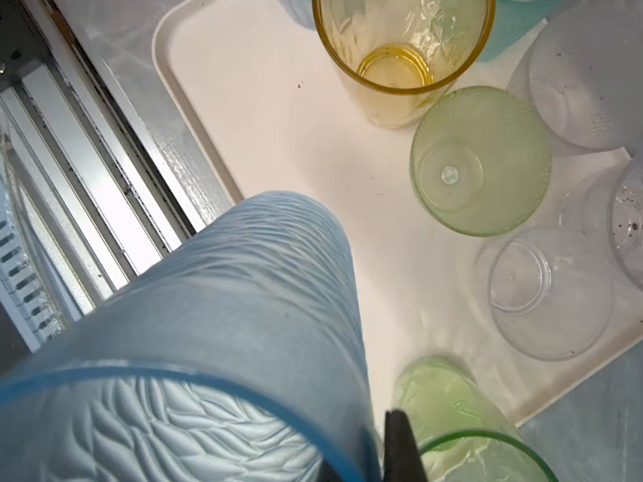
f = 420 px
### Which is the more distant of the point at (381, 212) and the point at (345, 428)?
point at (381, 212)

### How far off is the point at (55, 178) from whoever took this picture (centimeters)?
35.9

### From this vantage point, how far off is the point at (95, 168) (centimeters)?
35.5

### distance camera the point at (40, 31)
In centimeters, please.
35.5

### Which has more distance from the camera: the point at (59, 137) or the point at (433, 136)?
point at (59, 137)

